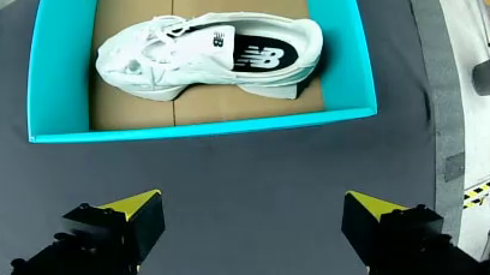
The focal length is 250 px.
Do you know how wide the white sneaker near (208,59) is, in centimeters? 7.7 cm
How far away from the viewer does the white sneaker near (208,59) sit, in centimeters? Approximately 25.2 cm.
